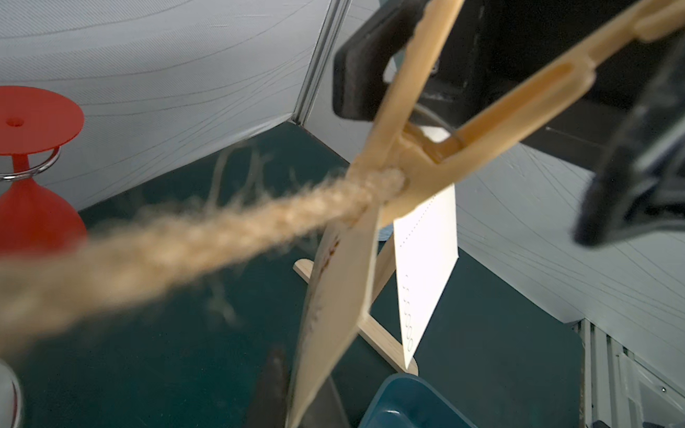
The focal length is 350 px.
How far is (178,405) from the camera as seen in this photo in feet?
1.290

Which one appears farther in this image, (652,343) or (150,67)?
(652,343)

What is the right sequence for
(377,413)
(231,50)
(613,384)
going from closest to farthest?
(377,413)
(231,50)
(613,384)

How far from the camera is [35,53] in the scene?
0.965 feet

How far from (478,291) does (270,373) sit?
687mm

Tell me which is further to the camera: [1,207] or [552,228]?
[552,228]

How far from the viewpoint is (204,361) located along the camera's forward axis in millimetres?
432

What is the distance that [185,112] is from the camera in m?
0.542

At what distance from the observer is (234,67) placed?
1.886 feet

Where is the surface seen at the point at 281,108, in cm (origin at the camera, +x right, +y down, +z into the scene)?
(-15.2, -24.1, 81.3)

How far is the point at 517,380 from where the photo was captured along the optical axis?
617mm

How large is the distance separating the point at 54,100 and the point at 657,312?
3.002 ft

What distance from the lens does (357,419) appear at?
471 mm

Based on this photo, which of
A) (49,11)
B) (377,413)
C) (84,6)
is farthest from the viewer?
(377,413)

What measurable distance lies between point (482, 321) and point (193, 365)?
0.480 meters

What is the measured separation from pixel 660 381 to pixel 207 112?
0.932 metres

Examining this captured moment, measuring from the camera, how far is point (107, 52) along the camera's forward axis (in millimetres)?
361

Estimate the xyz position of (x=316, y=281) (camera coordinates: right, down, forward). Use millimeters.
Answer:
(-8, 17, 98)

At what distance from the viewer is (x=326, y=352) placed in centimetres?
7.7

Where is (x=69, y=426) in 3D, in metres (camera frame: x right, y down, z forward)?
(-0.273, 0.197, 0.340)

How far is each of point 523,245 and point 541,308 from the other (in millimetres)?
137

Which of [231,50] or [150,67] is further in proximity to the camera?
[231,50]

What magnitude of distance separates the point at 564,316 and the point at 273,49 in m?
0.765
